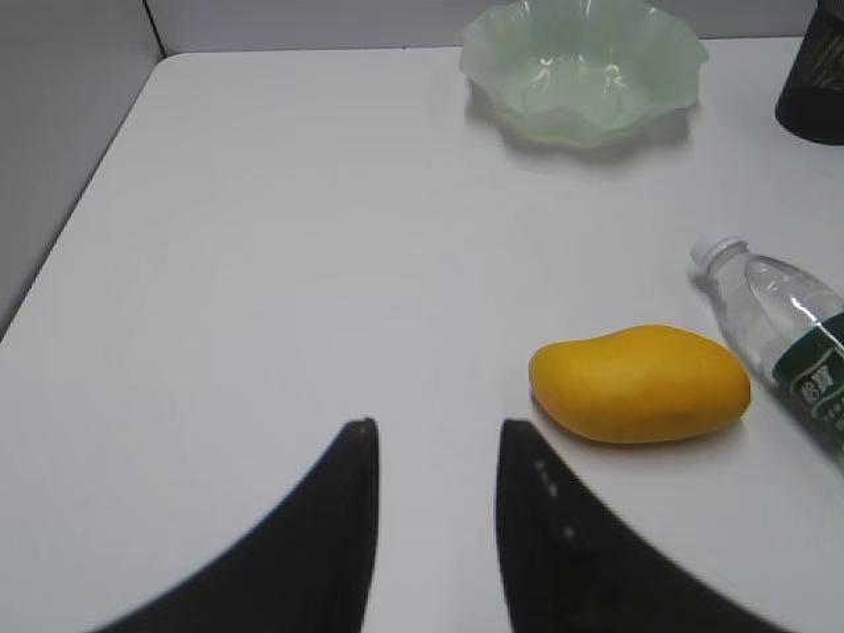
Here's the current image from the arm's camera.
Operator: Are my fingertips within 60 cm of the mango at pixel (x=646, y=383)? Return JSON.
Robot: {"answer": true}
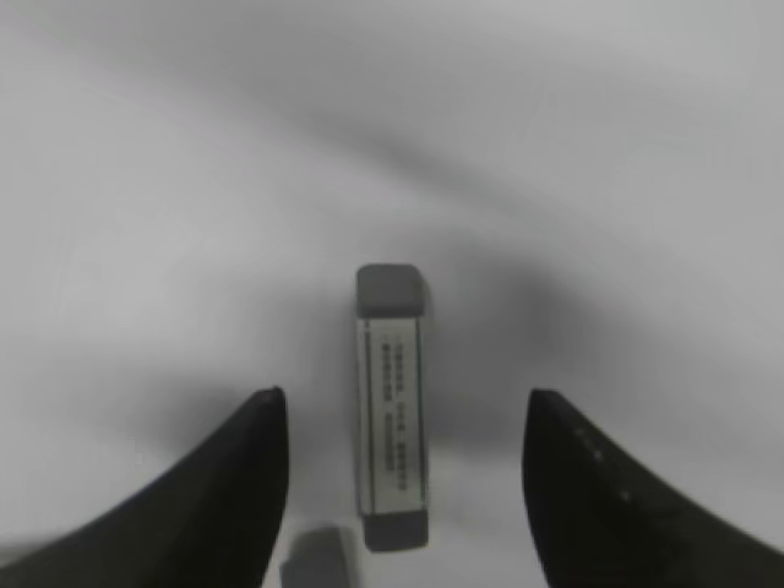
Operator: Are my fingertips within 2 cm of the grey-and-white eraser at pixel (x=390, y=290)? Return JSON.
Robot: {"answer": false}
